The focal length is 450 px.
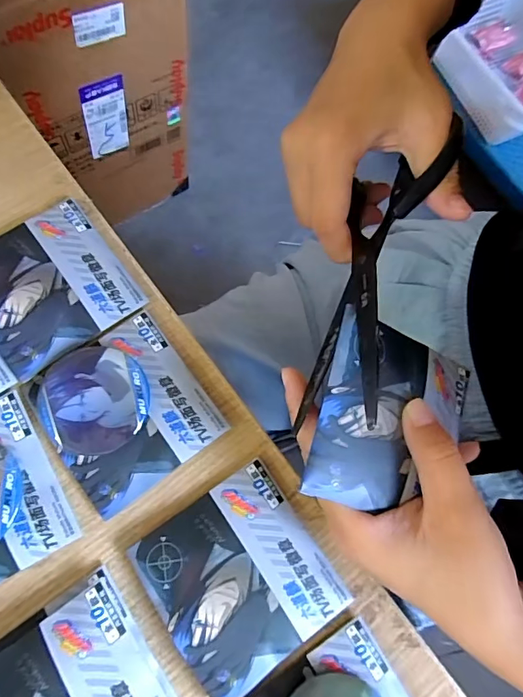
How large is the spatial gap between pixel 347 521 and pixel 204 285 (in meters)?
0.892

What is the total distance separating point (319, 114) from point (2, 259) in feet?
0.620

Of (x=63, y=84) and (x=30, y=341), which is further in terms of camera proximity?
(x=63, y=84)

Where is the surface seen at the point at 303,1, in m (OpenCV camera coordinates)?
(0.110, -1.013, 1.273)

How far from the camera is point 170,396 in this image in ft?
0.804

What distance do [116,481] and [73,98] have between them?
0.652 m

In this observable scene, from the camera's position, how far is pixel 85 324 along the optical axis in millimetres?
249

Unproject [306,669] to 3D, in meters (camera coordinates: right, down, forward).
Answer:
(0.019, 0.150, 0.225)

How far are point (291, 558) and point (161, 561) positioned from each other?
65mm

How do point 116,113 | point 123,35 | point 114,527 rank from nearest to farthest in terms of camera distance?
point 114,527 < point 123,35 < point 116,113

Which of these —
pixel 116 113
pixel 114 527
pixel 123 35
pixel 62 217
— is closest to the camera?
pixel 114 527

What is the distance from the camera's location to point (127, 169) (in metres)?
0.875

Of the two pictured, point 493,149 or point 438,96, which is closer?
point 438,96

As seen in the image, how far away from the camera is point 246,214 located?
1076mm

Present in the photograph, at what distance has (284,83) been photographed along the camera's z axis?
1187 mm

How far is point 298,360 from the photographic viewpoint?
1.285 feet

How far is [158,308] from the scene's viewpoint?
0.863 feet

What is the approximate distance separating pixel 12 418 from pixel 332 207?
0.651ft

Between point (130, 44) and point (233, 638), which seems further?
point (130, 44)

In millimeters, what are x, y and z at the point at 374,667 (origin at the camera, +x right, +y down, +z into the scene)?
(52, 153, 233)

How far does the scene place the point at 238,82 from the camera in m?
1.162

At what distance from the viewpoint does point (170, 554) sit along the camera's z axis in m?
0.226

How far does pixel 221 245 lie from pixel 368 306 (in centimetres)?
90.0
